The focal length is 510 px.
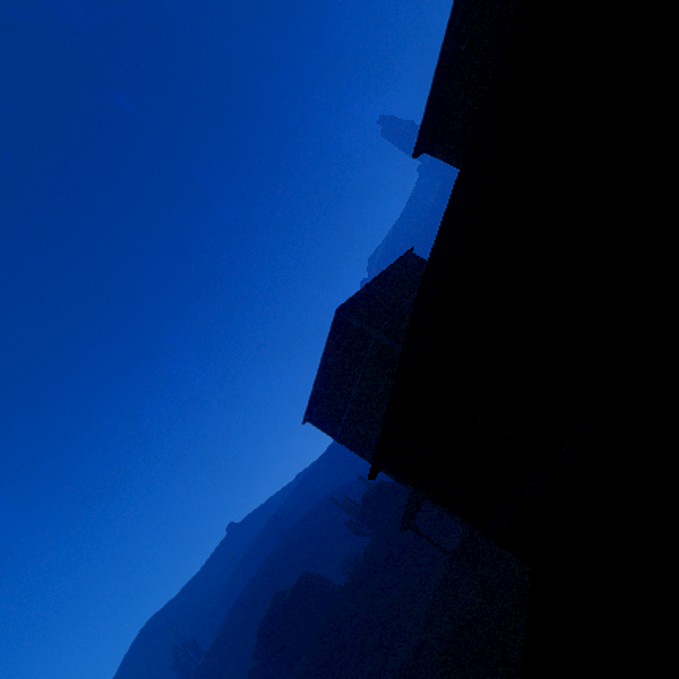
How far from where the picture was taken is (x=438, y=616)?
26026mm

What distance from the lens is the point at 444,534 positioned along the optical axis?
3970cm

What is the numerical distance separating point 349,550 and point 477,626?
5395cm

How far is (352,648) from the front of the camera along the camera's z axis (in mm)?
37891

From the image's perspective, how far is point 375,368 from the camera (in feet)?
79.5

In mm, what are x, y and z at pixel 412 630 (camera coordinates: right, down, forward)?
(4985, 19163, 34644)

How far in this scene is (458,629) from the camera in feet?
66.2

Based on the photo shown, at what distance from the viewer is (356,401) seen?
85.5ft

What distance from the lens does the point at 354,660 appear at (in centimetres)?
3710

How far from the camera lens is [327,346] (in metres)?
25.2

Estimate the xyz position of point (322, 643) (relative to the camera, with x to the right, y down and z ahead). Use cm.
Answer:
(-108, 2305, 4057)

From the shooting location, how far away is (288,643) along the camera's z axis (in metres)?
50.0

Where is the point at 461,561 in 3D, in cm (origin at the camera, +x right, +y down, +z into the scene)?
(594, 1058, 2467)

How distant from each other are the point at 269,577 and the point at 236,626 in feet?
22.6

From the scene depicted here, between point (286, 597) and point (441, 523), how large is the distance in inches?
798
